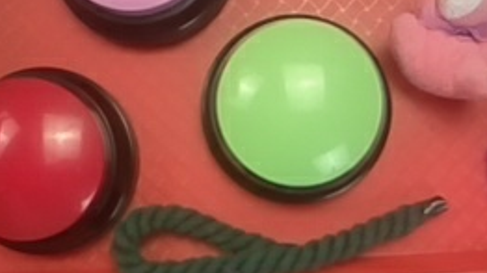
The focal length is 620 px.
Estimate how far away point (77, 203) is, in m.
0.266
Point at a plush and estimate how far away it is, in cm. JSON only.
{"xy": [463, 25], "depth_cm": 27.0}
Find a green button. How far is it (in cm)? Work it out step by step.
Location: (300, 104)
Opposite edges: (297, 15), (297, 201)
Size in pixels = 201 - 15 = 186 px
Real size ≈ 8.2 cm
Depth = focal length * real size / size in pixels = 620 * 8.2 / 186 = 27.3 cm
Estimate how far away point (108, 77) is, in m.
0.297
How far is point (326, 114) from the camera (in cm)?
26.5
